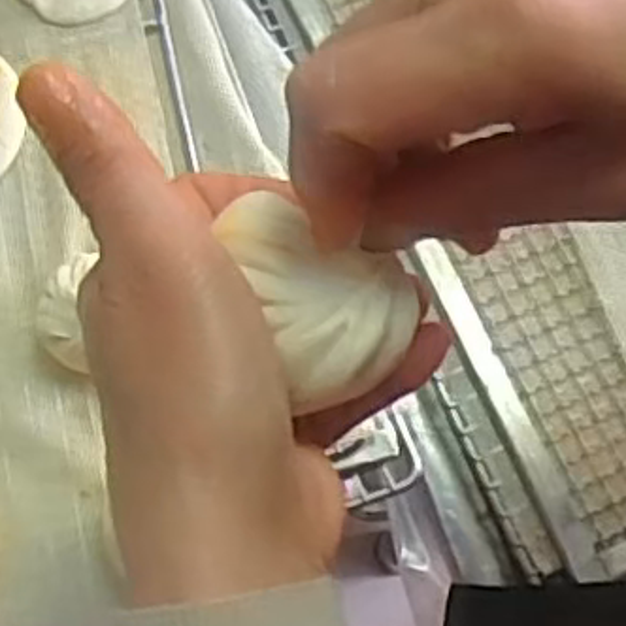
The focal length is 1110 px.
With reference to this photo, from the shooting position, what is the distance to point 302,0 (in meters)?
0.594

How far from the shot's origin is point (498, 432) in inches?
20.64

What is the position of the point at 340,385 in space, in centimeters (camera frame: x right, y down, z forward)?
(0.6, 1.7, 25.4)

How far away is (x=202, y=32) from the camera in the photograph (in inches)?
22.46

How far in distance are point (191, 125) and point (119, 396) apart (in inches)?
13.33

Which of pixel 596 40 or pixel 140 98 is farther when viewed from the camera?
pixel 140 98

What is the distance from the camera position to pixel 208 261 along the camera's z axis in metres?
0.235

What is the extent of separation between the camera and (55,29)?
1.813 ft

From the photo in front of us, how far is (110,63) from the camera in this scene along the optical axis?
1.798 feet

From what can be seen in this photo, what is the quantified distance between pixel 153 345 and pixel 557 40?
0.099 m

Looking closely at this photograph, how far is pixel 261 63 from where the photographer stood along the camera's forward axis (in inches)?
22.67

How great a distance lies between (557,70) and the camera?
0.212 meters

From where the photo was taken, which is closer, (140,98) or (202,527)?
(202,527)

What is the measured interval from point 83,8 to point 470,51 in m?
0.391

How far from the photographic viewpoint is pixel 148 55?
552 mm

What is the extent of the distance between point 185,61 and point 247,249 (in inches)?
13.05

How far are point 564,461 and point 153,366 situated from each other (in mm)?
337

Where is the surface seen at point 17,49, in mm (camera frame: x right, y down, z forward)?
(-150, -134, 552)

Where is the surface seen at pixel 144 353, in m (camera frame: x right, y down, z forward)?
(-0.035, 0.008, 0.226)
